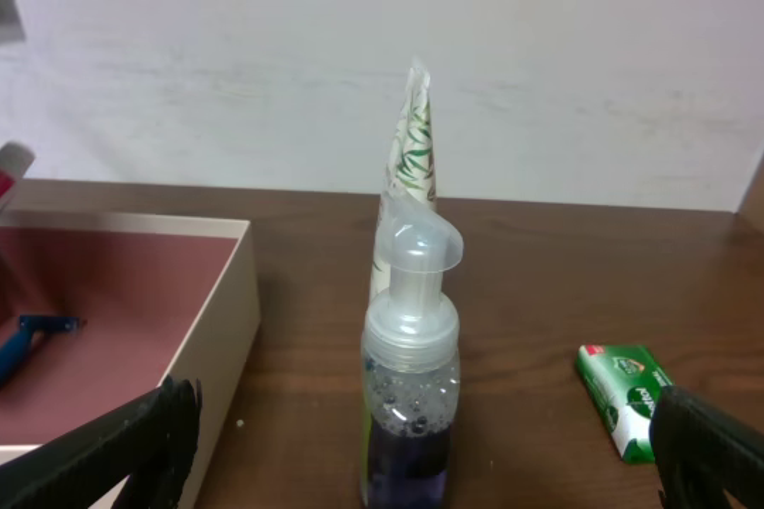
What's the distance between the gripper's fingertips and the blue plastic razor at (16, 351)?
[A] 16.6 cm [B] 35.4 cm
[B] 35.4 cm
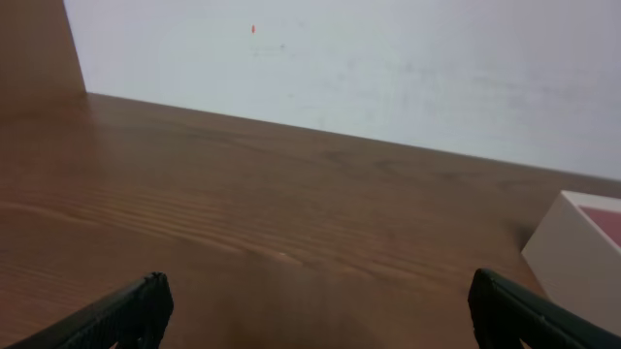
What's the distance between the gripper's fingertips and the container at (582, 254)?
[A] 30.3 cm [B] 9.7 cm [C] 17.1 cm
[A] 30.3 cm
